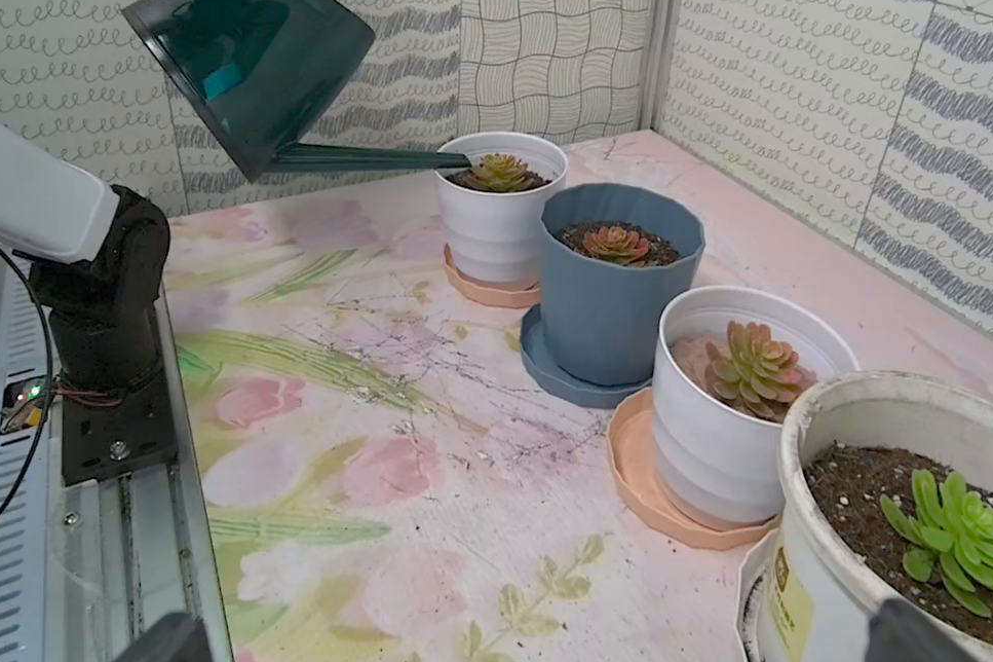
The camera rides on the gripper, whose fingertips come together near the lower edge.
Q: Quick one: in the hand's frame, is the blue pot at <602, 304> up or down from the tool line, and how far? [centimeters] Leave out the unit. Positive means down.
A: 18.6
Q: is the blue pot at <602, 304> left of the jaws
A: nope
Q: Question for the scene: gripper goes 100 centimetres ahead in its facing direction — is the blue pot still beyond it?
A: nope
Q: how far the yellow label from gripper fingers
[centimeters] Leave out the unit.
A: 31.8
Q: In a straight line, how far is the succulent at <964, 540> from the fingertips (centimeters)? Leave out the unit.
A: 32.1
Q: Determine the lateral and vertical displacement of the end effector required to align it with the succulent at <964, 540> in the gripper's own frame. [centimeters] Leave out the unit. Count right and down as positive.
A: (20.6, 17.5)
